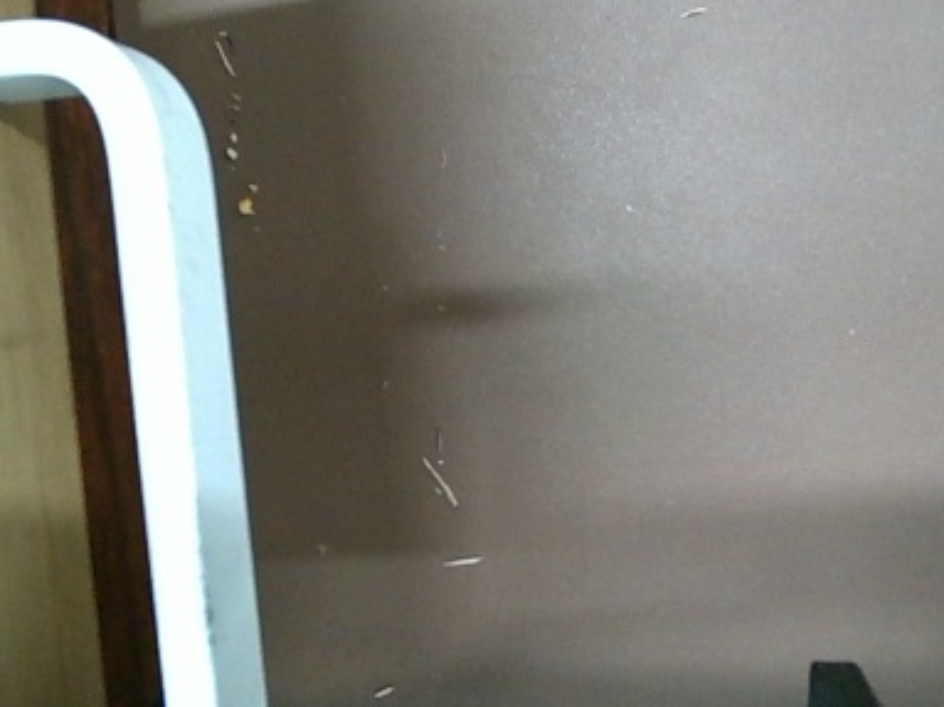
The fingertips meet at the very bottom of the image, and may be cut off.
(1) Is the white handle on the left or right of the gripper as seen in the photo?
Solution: Left.
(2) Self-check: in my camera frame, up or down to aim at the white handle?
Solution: In the picture, up.
